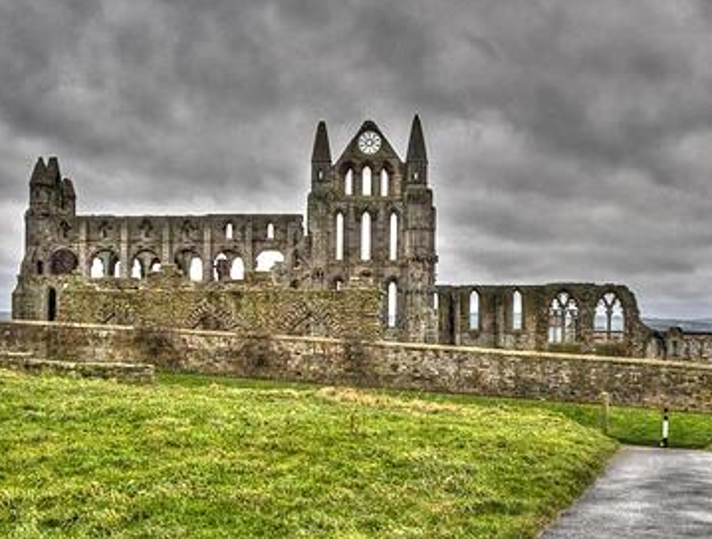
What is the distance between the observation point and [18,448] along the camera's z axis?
9.26 m

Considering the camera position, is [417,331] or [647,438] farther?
[417,331]

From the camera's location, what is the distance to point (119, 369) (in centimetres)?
1953

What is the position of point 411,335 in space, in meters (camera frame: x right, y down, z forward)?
(4.03, 4.84, 58.24)

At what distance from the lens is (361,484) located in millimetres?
8731

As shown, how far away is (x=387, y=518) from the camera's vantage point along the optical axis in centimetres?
740

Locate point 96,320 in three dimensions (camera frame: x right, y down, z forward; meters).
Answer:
(-8.79, 1.74, 27.47)

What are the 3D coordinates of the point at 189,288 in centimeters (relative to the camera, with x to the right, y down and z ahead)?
(-570, 67, 2782)

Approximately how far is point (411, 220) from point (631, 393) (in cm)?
4414

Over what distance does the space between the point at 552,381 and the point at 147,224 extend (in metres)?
51.5

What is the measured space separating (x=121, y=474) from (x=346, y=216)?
185ft

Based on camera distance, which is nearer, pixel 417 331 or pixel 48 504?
pixel 48 504

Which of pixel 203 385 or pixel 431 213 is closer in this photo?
pixel 203 385

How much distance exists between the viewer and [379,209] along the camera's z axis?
211 feet

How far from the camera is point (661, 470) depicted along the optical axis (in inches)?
497

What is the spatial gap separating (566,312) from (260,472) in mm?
45863

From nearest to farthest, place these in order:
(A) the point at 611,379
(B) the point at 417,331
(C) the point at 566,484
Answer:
1. (C) the point at 566,484
2. (A) the point at 611,379
3. (B) the point at 417,331

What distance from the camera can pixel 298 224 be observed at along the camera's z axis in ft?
214

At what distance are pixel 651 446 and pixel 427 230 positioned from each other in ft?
156

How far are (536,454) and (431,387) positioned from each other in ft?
33.0

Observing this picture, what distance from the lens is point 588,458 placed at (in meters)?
12.7

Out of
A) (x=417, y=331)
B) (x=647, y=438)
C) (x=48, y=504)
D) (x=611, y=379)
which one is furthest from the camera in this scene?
(x=417, y=331)

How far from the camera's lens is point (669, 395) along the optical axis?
786 inches
